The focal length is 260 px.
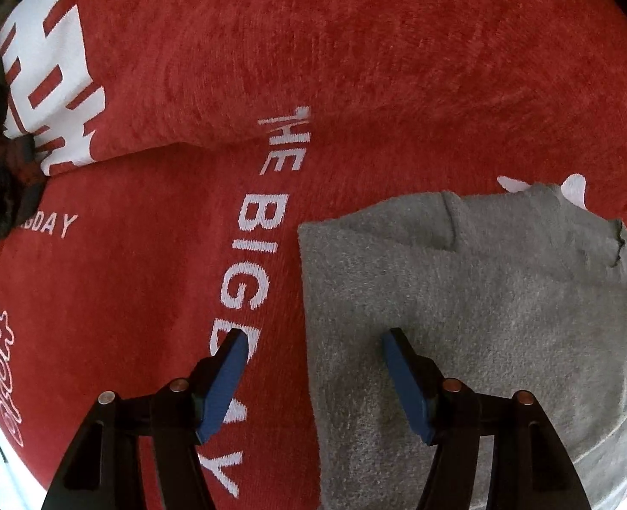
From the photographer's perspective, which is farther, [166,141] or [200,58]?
[166,141]

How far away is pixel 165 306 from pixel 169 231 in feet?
0.150

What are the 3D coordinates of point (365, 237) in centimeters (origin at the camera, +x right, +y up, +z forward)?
(2.6, 0.9, 13.3)

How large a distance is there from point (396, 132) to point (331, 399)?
0.163 m

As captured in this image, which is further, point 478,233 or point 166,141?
point 166,141

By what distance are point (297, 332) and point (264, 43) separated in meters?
0.171

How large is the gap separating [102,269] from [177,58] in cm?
14.9

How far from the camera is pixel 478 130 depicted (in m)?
0.151

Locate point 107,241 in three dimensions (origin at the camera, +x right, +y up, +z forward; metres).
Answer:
(-0.136, 0.010, 0.136)

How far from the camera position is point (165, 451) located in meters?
0.042

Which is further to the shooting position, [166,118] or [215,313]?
[166,118]

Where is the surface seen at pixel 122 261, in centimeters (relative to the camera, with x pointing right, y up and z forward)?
(-11.8, -0.3, 13.3)

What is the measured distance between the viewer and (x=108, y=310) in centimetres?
12.2

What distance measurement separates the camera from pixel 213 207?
14.7cm

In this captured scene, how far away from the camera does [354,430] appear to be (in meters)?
0.102

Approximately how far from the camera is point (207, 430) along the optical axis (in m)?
0.061

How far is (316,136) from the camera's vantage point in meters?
0.158

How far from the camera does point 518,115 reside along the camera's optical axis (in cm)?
14.2

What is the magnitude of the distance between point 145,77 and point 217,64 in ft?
0.204

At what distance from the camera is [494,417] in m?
0.056

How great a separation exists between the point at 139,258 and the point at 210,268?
52mm
